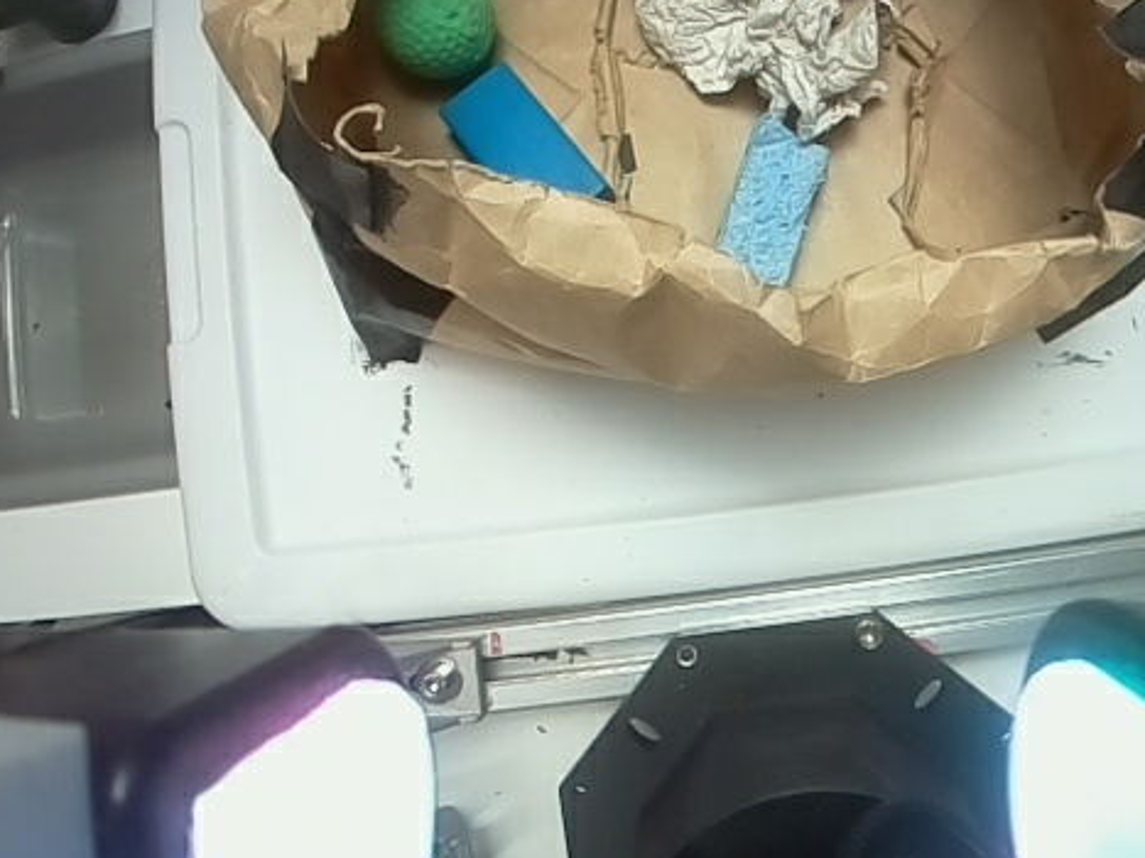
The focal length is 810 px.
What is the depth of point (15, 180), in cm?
31.3
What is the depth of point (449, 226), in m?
0.172
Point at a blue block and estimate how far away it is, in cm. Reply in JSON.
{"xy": [785, 170], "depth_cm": 27.2}
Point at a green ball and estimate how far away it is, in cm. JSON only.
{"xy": [435, 11], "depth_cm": 25.5}
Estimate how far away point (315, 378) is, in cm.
28.6
